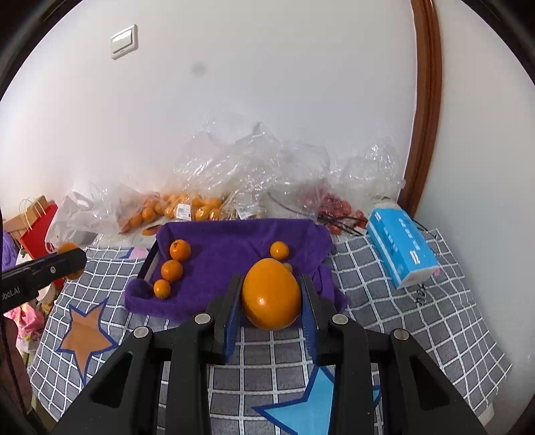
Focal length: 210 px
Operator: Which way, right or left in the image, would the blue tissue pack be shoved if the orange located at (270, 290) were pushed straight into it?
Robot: right
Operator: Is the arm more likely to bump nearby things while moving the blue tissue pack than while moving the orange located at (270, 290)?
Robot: yes
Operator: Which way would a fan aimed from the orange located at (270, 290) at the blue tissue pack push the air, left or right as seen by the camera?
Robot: right
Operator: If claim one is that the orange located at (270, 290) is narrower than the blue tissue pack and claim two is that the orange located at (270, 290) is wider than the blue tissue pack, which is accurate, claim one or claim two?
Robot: claim one
